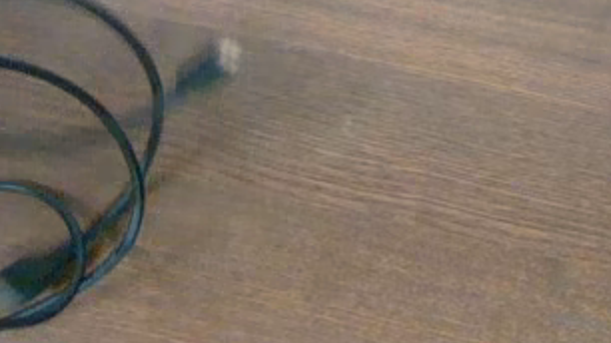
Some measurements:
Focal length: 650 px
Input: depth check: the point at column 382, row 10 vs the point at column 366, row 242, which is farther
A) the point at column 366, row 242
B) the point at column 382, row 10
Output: B) the point at column 382, row 10
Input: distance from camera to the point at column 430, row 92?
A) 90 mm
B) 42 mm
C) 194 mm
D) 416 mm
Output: D) 416 mm
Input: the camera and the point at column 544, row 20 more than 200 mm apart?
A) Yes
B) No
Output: A) Yes
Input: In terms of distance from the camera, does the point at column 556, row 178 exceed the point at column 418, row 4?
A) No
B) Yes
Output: A) No
